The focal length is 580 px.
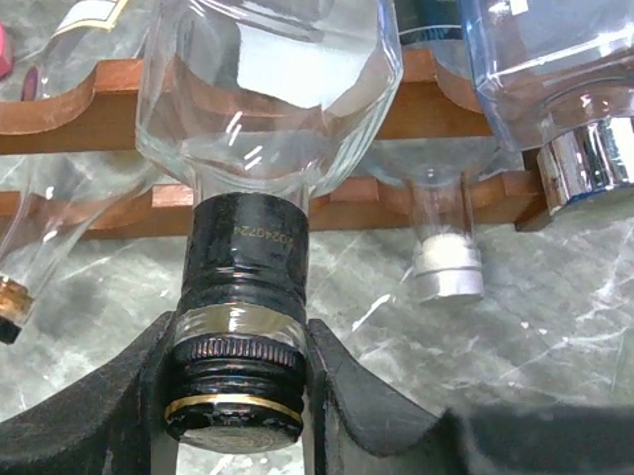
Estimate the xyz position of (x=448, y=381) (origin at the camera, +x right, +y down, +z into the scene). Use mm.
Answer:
(73, 81, 328)

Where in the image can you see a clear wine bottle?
(268,65)

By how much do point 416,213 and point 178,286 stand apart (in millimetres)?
141

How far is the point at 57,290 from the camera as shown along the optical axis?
1.061 ft

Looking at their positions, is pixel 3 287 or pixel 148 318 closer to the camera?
pixel 3 287

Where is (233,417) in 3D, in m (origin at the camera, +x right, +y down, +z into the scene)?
(-0.016, 0.034, 0.106)

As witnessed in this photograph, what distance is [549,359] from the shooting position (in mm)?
337

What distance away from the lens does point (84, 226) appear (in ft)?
0.99

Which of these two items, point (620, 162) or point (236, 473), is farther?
point (236, 473)

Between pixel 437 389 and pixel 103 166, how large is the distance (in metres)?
0.23

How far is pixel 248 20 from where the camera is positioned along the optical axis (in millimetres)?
151

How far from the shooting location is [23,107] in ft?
0.72

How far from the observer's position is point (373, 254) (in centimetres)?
34.8

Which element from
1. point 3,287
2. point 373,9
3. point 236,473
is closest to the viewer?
point 373,9

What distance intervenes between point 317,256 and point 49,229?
0.15 m

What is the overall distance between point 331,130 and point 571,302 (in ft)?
0.84

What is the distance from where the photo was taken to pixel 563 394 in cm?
33.1

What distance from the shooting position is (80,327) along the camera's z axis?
0.32 metres
